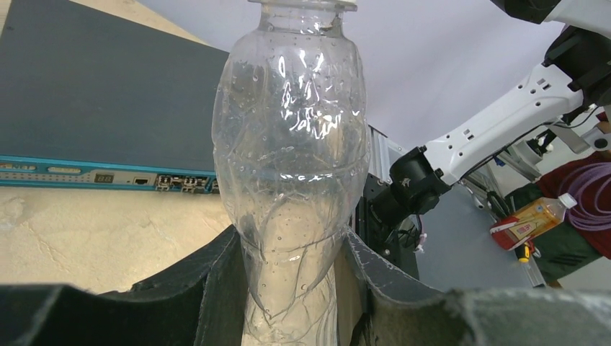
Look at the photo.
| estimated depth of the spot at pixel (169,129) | 38.5 cm |
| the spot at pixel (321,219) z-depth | 8.9 cm |
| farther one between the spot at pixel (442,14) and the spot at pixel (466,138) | the spot at pixel (442,14) |
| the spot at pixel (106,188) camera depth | 33.9 cm |
